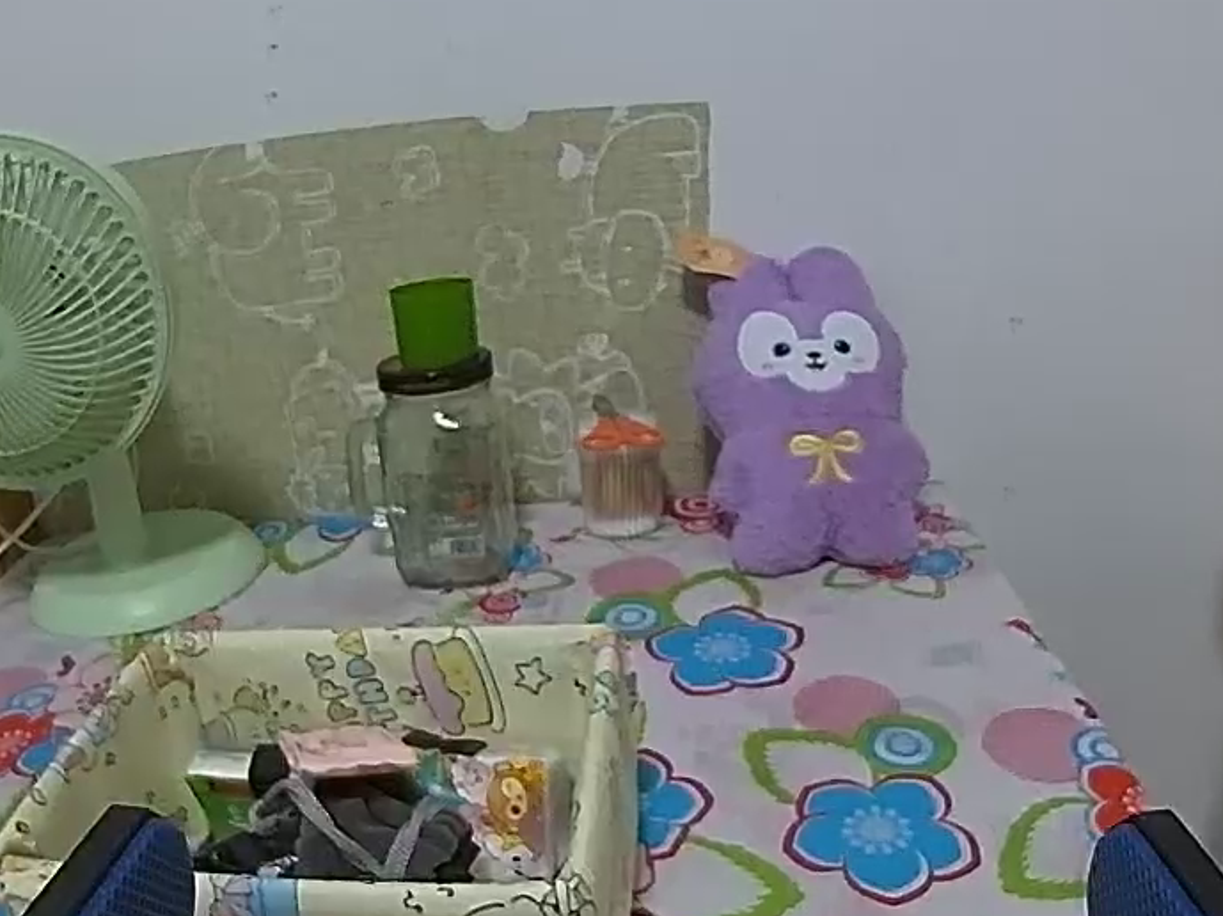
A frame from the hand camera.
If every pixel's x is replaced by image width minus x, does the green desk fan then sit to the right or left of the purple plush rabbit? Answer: right
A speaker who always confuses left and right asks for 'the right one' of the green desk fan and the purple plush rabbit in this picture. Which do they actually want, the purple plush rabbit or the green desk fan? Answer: the green desk fan
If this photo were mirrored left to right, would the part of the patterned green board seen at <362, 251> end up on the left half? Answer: no
